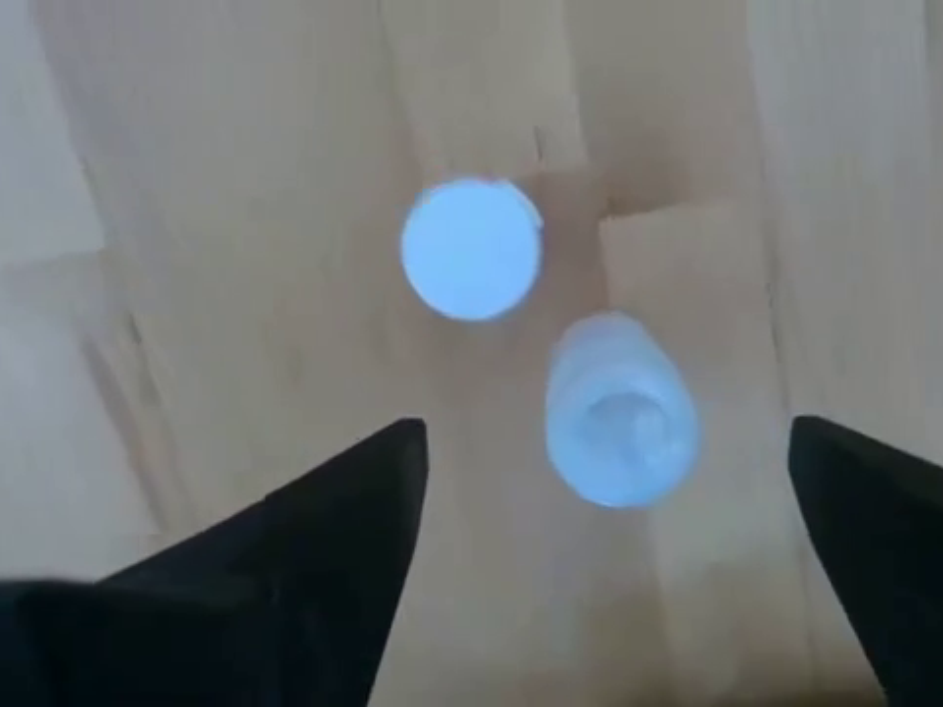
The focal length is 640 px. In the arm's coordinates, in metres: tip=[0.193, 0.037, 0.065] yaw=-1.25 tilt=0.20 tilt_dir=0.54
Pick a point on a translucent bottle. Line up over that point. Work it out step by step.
Translucent bottle: pixel (619, 411)
Spot straight below the gripper: (603, 426)
Error right in the picture ≈ 0.003 m
Error up in the picture ≈ 0.002 m
Picture right, in the arm's axes = (cos(yaw), sin(yaw)) = (cos(-1.25), sin(-1.25)) = (0.315, -0.949)
Picture up, in the arm's axes = (-sin(yaw), cos(yaw)) = (0.949, 0.315)
Move = error right · picture right + error up · picture up = 0.003 · (0.315, -0.949) + 0.002 · (0.949, 0.315) = (0.003, -0.002) m
Target = tip + move = (0.193, 0.037) + (0.003, -0.002) = (0.196, 0.035) m
Length of the move = √(0.003² + (-0.002)²) = 0.004 m
Already lined up (within 0.02 m)? 0.004 < 0.02, so yes
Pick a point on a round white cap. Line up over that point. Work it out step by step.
Round white cap: pixel (472, 246)
Spot straight below the gripper: (603, 426)
Error right in the picture ≈ -0.025 m
Error up in the picture ≈ 0.035 m
Picture right, in the arm's axes = (cos(yaw), sin(yaw)) = (cos(-1.25), sin(-1.25)) = (0.315, -0.949)
Picture up, in the arm's axes = (-sin(yaw), cos(yaw)) = (0.949, 0.315)
Move = error right · picture right + error up · picture up = -0.025 · (0.315, -0.949) + 0.035 · (0.949, 0.315) = (0.025, 0.035) m
Target = tip + move = (0.193, 0.037) + (0.025, 0.035) = (0.218, 0.072) m
Length of the move = √(0.025² + 0.035²) = 0.043 m
Already lined up (within 0.02 m)? 0.043 ≥ 0.02, so no
